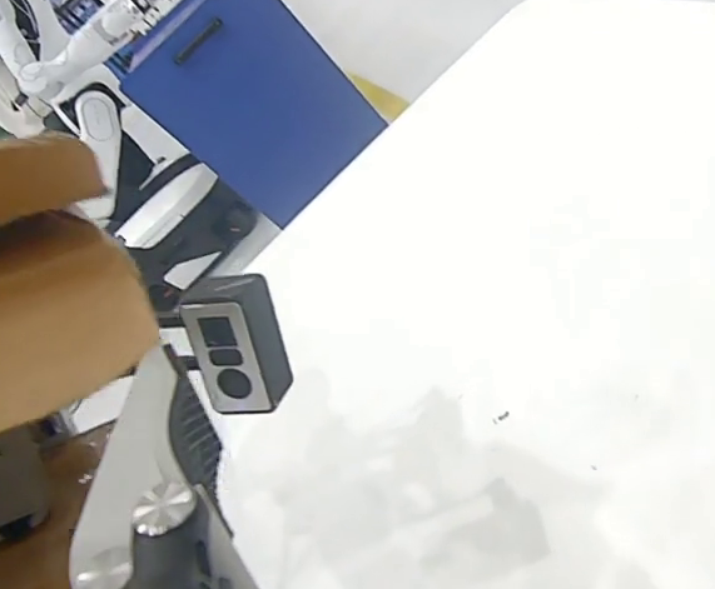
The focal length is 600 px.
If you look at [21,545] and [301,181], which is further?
[301,181]

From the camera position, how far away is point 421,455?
408mm

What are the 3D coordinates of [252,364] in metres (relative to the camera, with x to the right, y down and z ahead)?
(-0.048, 0.034, 0.307)

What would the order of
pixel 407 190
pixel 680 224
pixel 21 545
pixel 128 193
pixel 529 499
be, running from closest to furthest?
pixel 21 545 < pixel 529 499 < pixel 680 224 < pixel 407 190 < pixel 128 193

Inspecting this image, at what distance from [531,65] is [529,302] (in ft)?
1.088

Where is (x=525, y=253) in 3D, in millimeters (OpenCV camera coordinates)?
(136, -33, 461)

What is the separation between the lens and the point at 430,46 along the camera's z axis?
2.674 metres

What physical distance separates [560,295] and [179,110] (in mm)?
1304

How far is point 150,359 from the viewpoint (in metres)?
0.119

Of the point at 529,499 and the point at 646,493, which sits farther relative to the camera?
the point at 529,499

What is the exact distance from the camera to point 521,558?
12.40 inches

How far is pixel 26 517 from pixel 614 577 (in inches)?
9.92

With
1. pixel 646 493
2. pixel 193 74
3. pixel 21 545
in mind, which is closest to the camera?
pixel 21 545

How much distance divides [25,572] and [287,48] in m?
1.537

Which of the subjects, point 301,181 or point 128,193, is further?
point 128,193

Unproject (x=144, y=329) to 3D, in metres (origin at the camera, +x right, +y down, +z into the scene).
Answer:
(-0.048, 0.008, 0.148)

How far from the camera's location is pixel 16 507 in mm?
192

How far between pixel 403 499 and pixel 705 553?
7.57 inches

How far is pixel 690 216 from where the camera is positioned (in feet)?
1.229

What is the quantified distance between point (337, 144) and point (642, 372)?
1.445 meters

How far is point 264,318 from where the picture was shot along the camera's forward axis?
31.0cm

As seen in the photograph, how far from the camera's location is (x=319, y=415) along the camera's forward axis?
0.507m

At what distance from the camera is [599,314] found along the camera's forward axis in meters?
0.377
